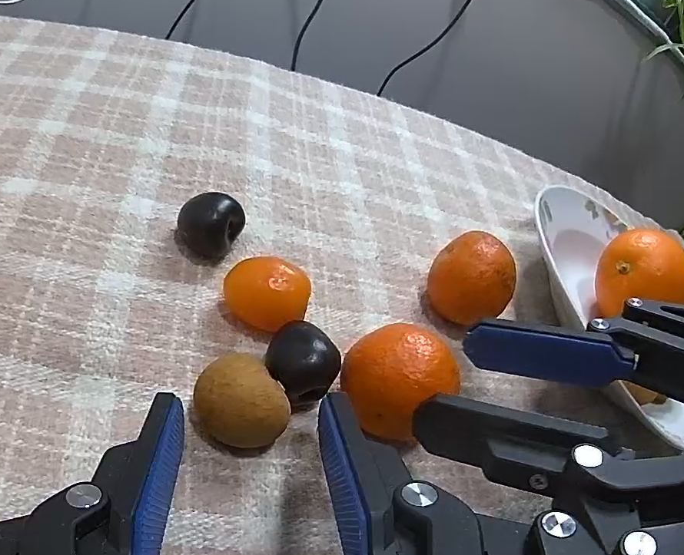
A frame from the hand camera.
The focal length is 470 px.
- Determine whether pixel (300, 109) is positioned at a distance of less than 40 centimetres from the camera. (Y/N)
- Y
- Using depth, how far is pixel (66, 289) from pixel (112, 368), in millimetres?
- 32 millimetres
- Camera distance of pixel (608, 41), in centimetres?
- 47.6 centimetres
